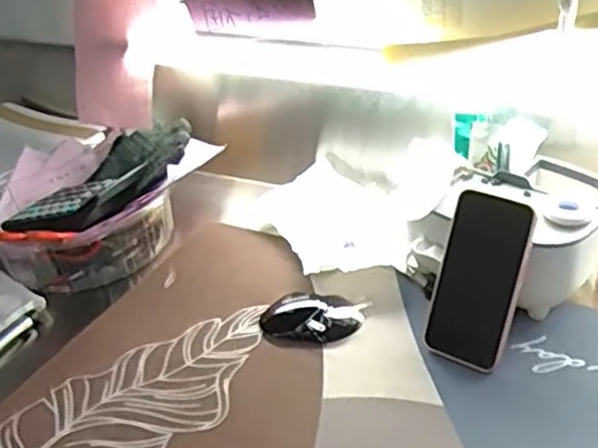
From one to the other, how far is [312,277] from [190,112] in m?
0.423

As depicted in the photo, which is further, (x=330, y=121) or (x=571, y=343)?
(x=330, y=121)

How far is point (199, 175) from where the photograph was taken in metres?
0.981

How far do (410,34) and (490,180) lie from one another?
19.4cm

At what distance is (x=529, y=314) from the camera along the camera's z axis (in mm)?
683

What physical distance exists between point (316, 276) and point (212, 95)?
391 mm

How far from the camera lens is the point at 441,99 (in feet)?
2.563

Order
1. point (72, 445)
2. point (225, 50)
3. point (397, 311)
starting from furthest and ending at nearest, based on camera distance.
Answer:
point (225, 50)
point (397, 311)
point (72, 445)

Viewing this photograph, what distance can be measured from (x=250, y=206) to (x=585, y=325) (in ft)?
1.415

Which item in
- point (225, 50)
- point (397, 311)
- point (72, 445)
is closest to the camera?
point (72, 445)

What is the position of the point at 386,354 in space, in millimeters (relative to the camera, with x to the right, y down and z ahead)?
(84, 124, 659)

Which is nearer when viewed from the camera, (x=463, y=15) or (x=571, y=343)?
(x=571, y=343)

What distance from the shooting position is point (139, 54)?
3.004ft

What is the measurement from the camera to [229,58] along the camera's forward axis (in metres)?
0.933

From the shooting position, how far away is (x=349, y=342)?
2.254ft

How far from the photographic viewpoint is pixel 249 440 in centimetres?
58.7

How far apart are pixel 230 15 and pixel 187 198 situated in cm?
25.5

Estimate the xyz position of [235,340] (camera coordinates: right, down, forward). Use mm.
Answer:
(-62, 115, 701)

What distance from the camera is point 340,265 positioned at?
0.786 meters

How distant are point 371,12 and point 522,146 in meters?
0.233

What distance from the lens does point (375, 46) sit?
0.815 meters

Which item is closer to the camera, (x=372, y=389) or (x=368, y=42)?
(x=372, y=389)

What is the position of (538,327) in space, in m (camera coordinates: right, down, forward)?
(0.239, 0.103, 0.678)
